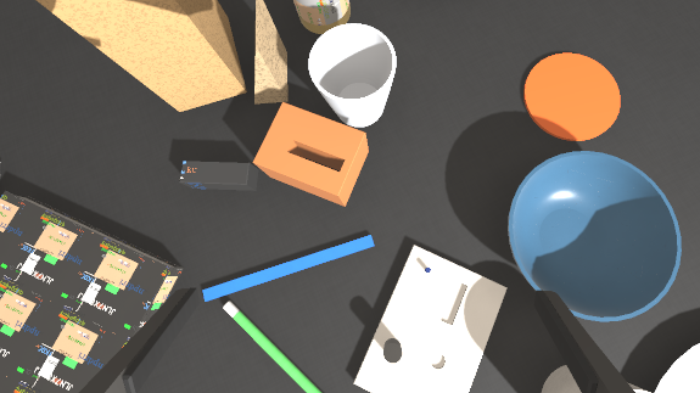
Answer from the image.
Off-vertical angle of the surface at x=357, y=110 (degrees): 7
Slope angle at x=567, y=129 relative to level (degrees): 0
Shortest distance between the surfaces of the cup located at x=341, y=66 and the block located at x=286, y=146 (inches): 0.4
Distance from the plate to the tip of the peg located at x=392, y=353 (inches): 0.9
